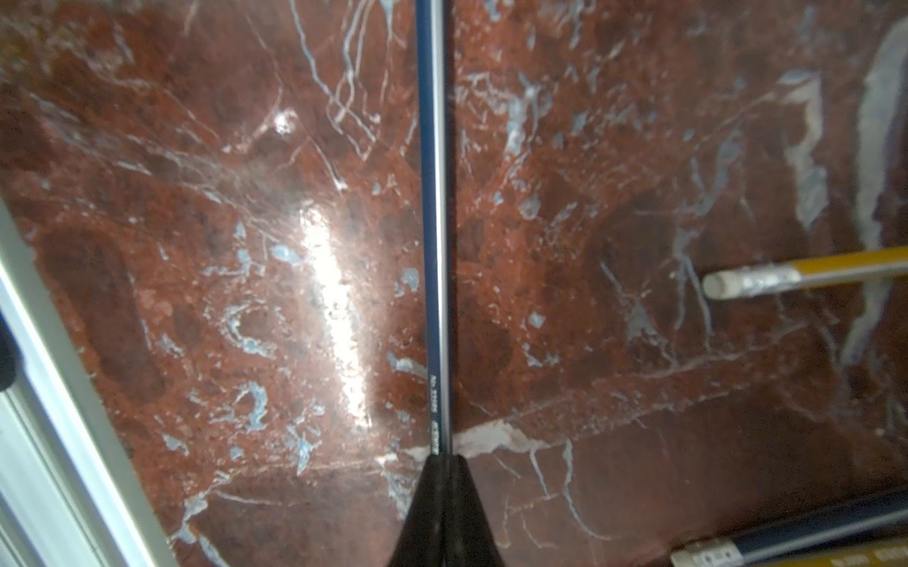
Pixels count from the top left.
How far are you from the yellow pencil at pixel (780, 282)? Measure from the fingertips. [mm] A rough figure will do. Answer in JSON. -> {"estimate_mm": 102}
